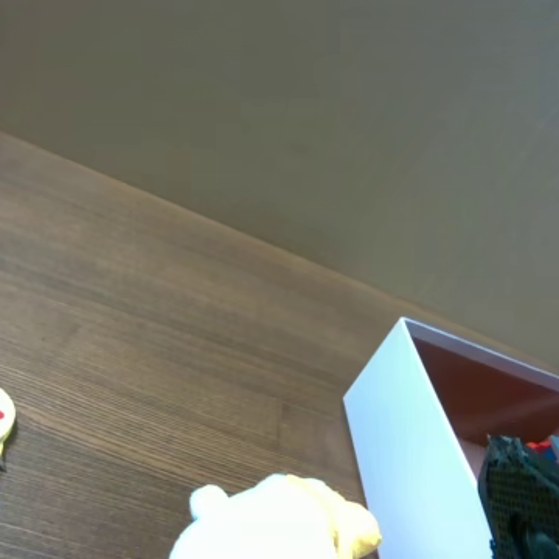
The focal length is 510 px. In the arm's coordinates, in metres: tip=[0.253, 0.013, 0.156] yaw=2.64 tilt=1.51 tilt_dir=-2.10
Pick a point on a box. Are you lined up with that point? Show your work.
Box: at (474, 404)
Where the gripper would land if it went straight down: below the picture
Gap right in the picture ≈ 0.264 m
Gap up in the picture ≈ 0.246 m
Picture right, in the arm's axes = (cos(yaw), sin(yaw)) = (cos(2.64), sin(2.64)) = (-0.877, 0.481)
Picture up, in the arm's axes = (-sin(yaw), cos(yaw)) = (-0.481, -0.877)
Move = gap right * picture right + gap up * picture up = 0.264 * (-0.877, 0.481) + 0.246 * (-0.481, -0.877) = (-0.350, -0.089) m
New position = tip + move = (0.253, 0.013) + (-0.350, -0.089) = (-0.097, -0.076) m
Length of the move = sqrt((-0.350)^2 + (-0.089)^2) = 0.361 m
Lined up (within 0.02 m)? 0.361 >= 0.02, so no
